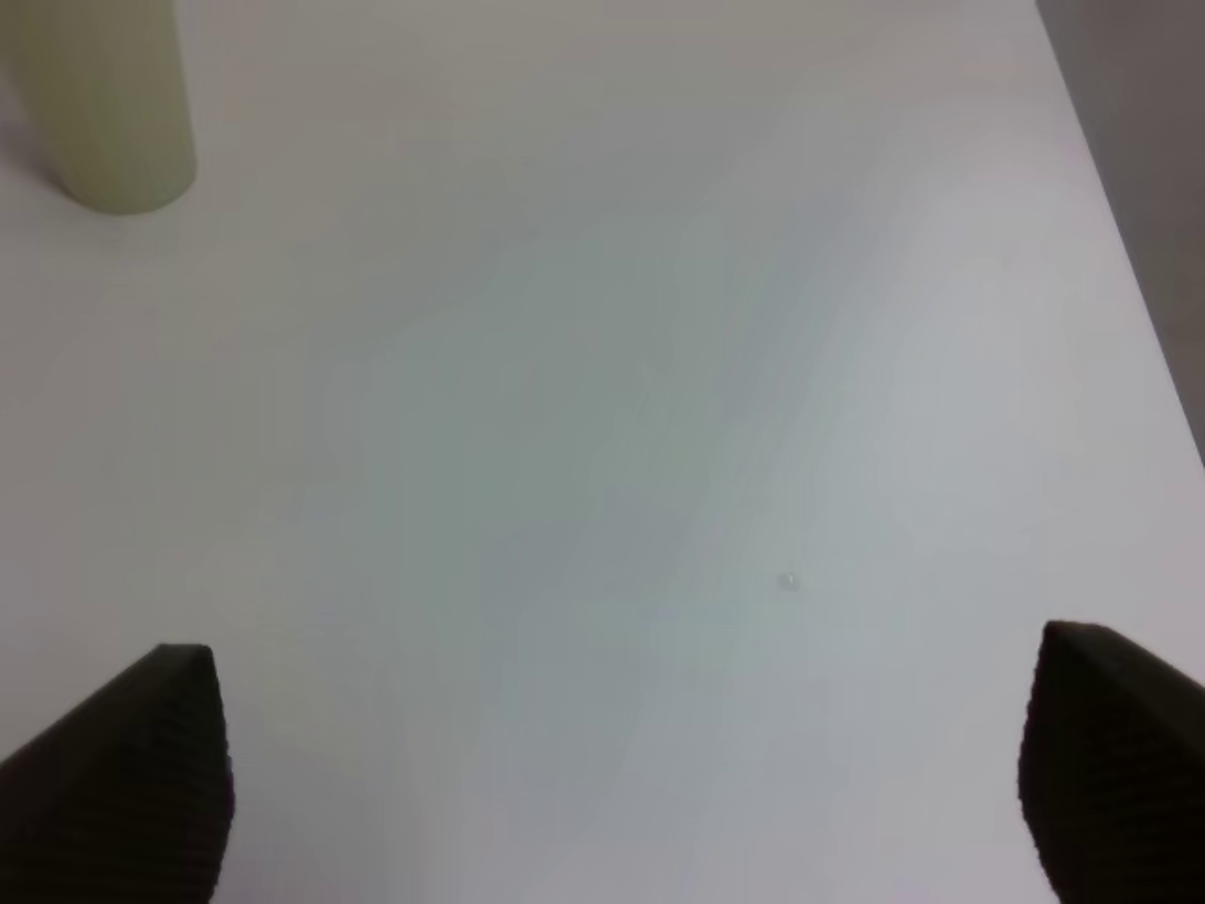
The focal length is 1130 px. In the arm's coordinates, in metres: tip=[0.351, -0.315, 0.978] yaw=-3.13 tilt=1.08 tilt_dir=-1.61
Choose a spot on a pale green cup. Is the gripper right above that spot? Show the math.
Pale green cup: pixel (106, 106)
Where the gripper would land: below the image
Gap right in the image ≈ -0.169 m
Gap up in the image ≈ 0.312 m
Image right, in the arm's axes = (cos(yaw), sin(yaw)) = (cos(-3.13), sin(-3.13)) = (-1.000, -0.012)
Image up, in the arm's axes = (-sin(yaw), cos(yaw)) = (0.012, -1.000)
Move = gap right * image right + gap up * image up = -0.169 * (-1.000, -0.012) + 0.312 * (0.012, -1.000) = (0.173, -0.310) m
Goal = tip + move = (0.351, -0.315) + (0.173, -0.310) = (0.524, -0.625) m
Length of the move = sqrt(0.173^2 + (-0.310)^2) = 0.355 m
Lined up (within 0.02 m)? 0.355 >= 0.02, so no
